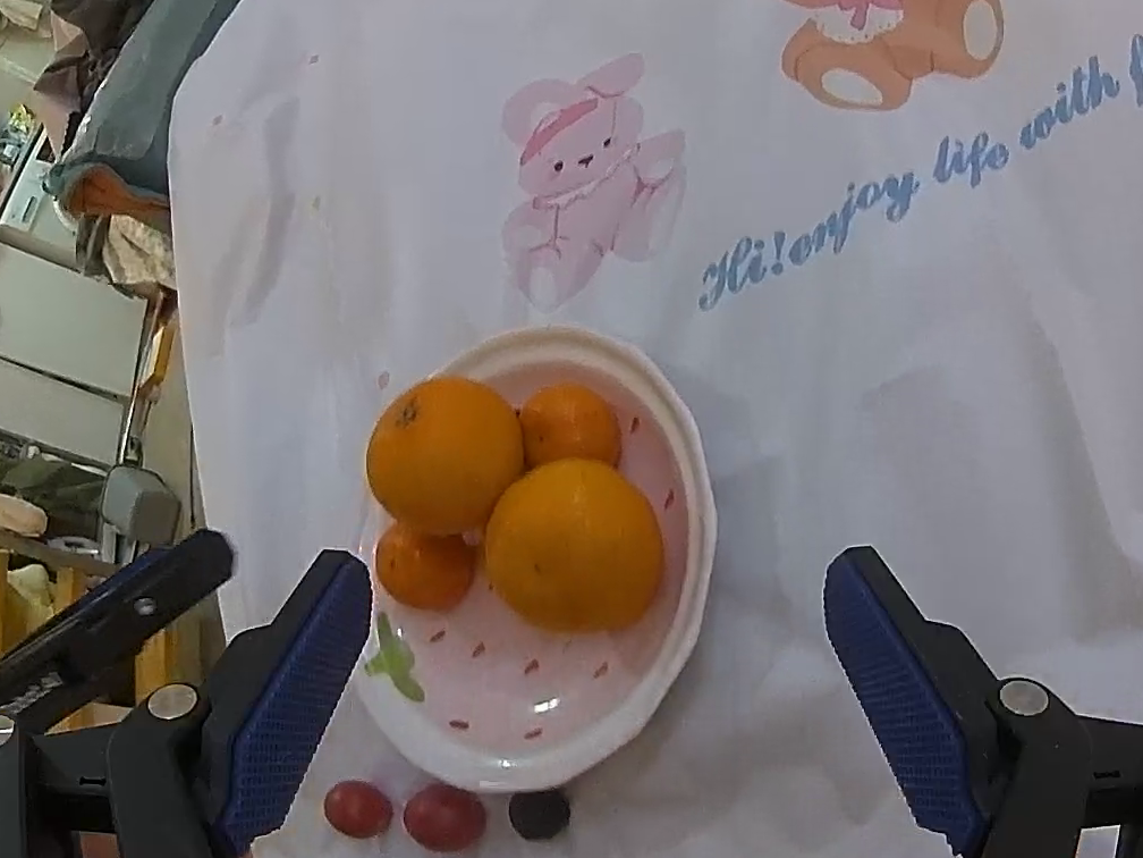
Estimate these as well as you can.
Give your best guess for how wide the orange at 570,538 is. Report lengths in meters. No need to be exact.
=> 0.06 m
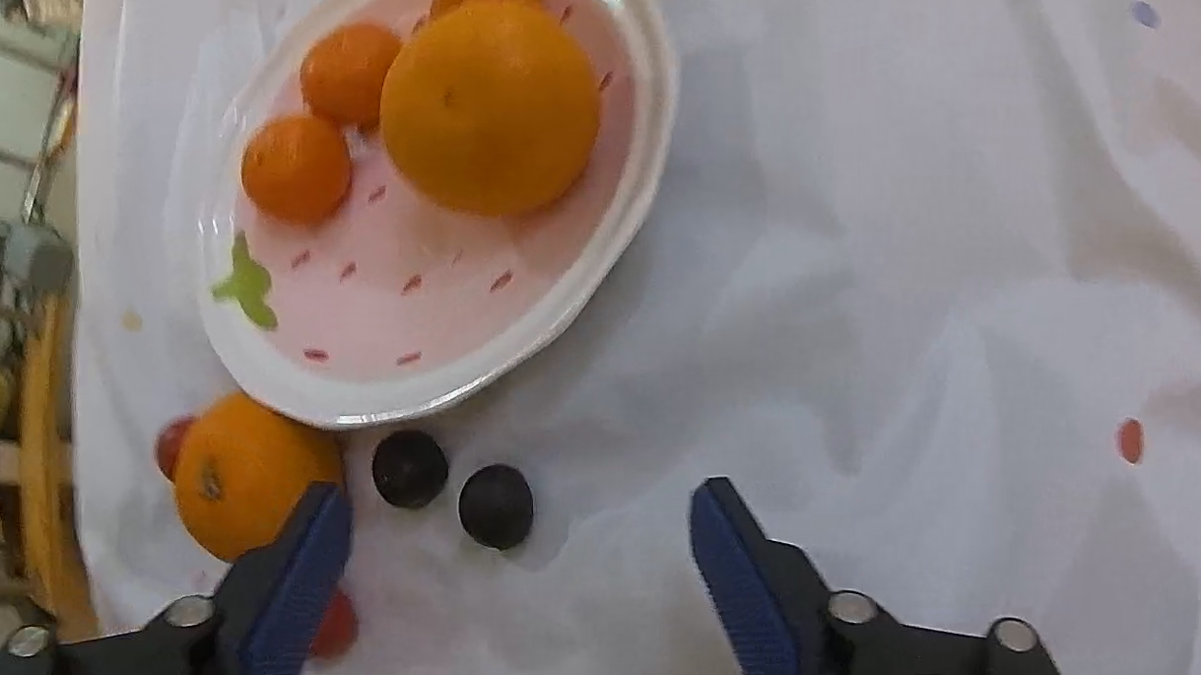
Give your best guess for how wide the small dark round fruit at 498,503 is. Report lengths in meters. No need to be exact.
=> 0.02 m
